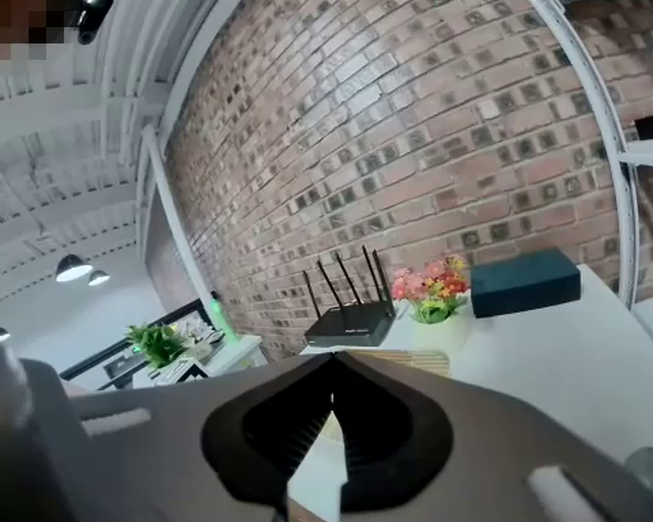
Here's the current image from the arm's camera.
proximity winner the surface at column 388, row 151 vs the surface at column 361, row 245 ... The surface at column 388, row 151.
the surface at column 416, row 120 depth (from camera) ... 44.2 cm.
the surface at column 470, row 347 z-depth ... 33.2 cm.
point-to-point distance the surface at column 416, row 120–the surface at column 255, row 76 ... 71.2 cm.
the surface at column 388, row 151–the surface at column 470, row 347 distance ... 52.4 cm.
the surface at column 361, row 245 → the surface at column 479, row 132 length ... 47.5 cm.
